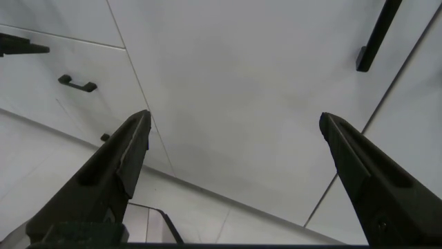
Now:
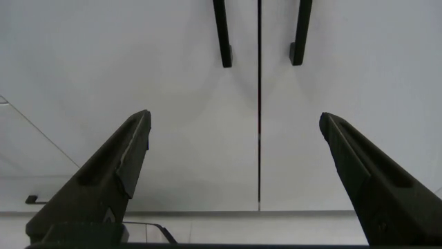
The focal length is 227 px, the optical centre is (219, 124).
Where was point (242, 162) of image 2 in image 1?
[314, 169]
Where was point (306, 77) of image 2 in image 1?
[439, 105]
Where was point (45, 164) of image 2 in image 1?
[134, 110]
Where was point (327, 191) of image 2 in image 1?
hidden
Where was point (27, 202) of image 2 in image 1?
[101, 138]
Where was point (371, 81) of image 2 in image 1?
out of view
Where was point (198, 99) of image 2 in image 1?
[305, 95]
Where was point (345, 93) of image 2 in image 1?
out of view
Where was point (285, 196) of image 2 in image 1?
[341, 218]
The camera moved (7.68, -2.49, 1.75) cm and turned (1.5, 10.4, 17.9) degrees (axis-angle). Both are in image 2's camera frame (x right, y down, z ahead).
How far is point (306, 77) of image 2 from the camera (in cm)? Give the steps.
In image 1: (439, 105)
Lens distortion: small
Corrected for the turn = (439, 105) rotated by (-1.5, -10.4, -17.9) degrees = (358, 61)
Parallax in x = 358 - 306 = 52 px
Pixels from centre = 358 - 219 = 139 px
Depth = (focal length * move right - pixels from centre * move ahead) / parallax = (227 * 7.68 - 139 * 1.75) / 52 = (1743.36 - 243.25) / 52 = 1500.11 / 52 = 28.8 cm
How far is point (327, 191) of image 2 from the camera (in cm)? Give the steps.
In image 1: hidden, so can't triangulate
Depth ~ 48.6 cm
